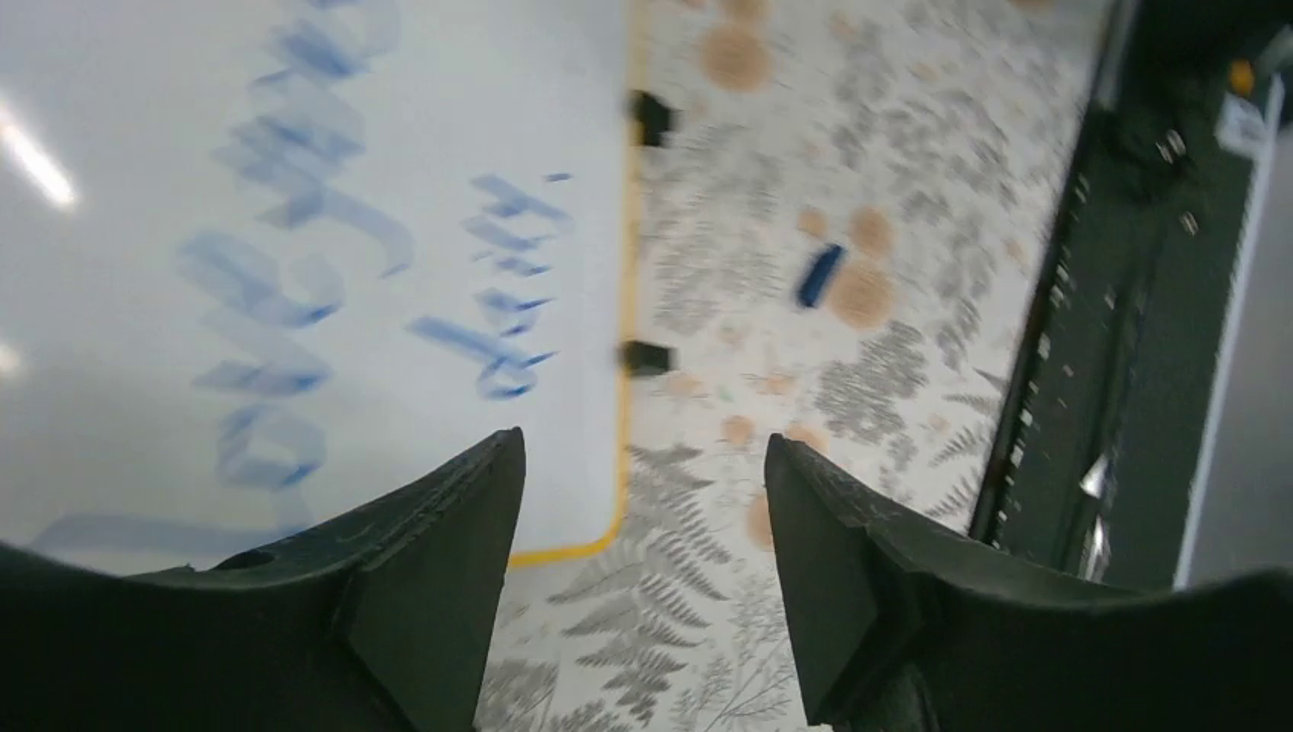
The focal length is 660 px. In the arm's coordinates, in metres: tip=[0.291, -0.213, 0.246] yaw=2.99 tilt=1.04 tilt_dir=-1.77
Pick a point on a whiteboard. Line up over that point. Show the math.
Whiteboard: at (311, 176)
Going straight down, the gripper lands at: (609, 471)
Gap right in the picture ≈ -0.106 m
Gap up in the picture ≈ 0.093 m
Picture right, in the arm's axes = (cos(yaw), sin(yaw)) = (cos(2.99), sin(2.99)) = (-0.989, 0.151)
Picture up, in the arm's axes = (-sin(yaw), cos(yaw)) = (-0.151, -0.989)
Move = gap right * picture right + gap up * picture up = -0.106 * (-0.989, 0.151) + 0.093 * (-0.151, -0.989) = (0.091, -0.108) m
Target = tip + move = (0.291, -0.213) + (0.091, -0.108) = (0.382, -0.321) m
Length of the move = sqrt(0.091^2 + (-0.108)^2) = 0.141 m
Lined up already (within 0.02 m)? 0.141 >= 0.02, so no
